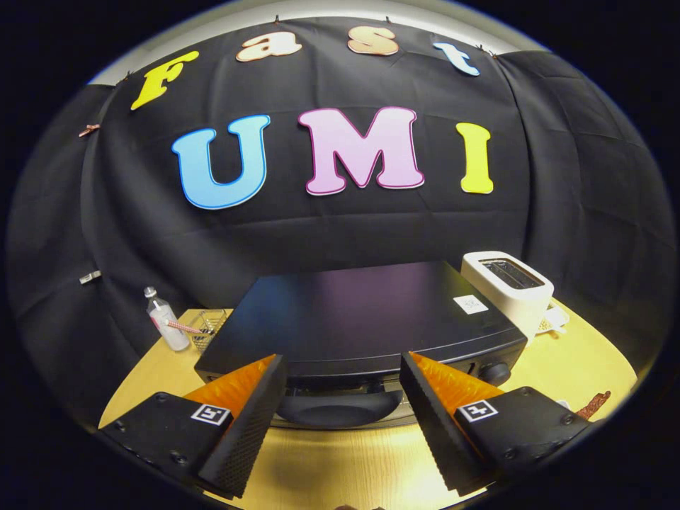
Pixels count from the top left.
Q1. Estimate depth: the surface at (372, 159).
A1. Approximately 60 centimetres.

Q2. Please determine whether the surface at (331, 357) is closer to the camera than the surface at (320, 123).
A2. yes

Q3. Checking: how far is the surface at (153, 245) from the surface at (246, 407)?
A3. Roughly 73 centimetres.

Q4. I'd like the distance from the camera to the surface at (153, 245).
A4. The surface at (153, 245) sits about 55 centimetres away.

